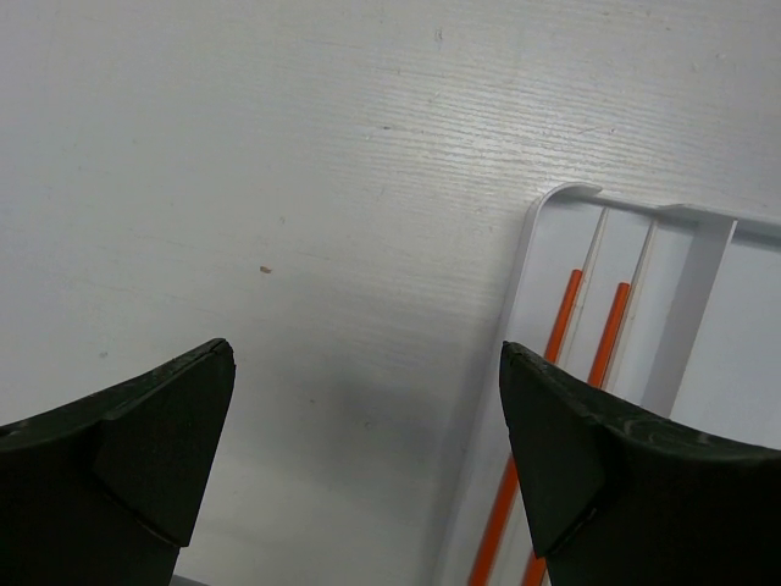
The distance from the fingertips to the red-orange chopstick at (508, 487) is 6.2 inches.
